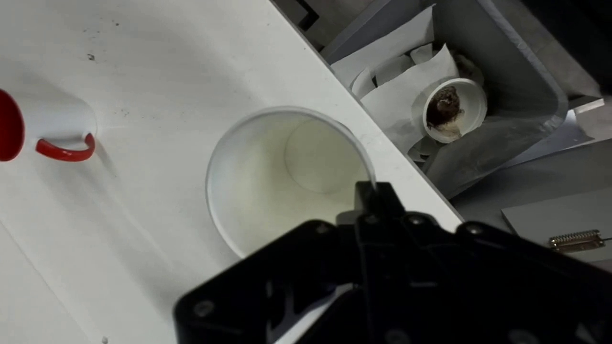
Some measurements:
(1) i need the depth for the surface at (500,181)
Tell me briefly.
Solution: Relative to the camera, the surface at (500,181) sits at a depth of 834 mm.
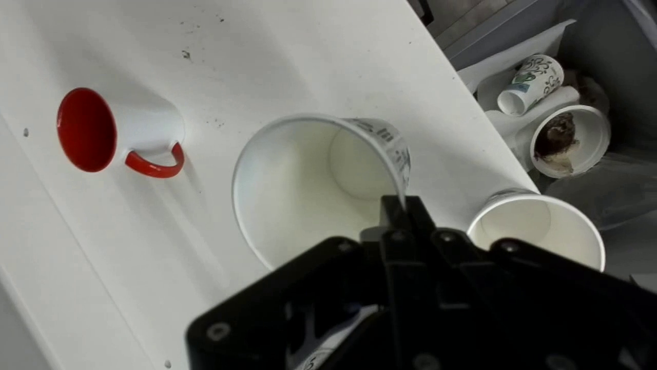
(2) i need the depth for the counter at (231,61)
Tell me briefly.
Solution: Relative to the camera, the counter at (231,61) sits at a depth of 441 mm.
